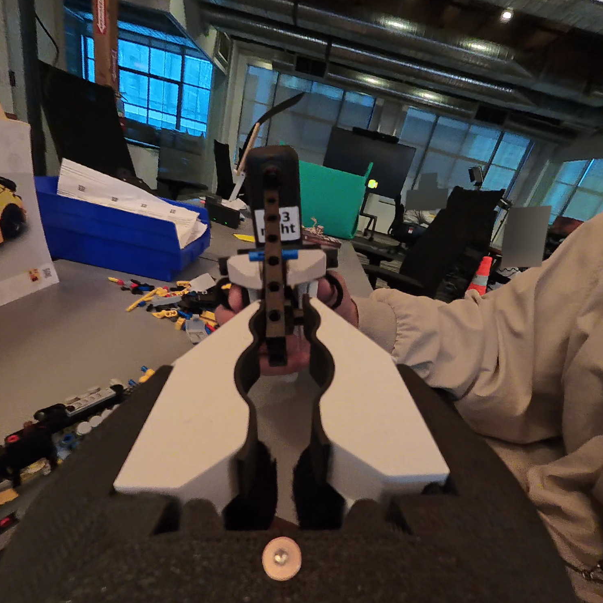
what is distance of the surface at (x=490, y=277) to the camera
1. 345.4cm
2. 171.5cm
1. 345.4cm
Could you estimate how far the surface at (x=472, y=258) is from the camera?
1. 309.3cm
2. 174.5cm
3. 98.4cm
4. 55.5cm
1. 309.3cm
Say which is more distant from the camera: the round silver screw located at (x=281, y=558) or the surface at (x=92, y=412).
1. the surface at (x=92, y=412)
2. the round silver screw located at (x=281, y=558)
1. the surface at (x=92, y=412)
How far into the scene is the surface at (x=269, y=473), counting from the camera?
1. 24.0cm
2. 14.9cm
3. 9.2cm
1. 24.0cm
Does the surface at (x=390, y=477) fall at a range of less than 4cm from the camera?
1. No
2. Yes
1. No
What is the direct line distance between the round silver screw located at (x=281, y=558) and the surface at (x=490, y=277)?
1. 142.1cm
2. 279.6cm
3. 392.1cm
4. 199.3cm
3. 392.1cm
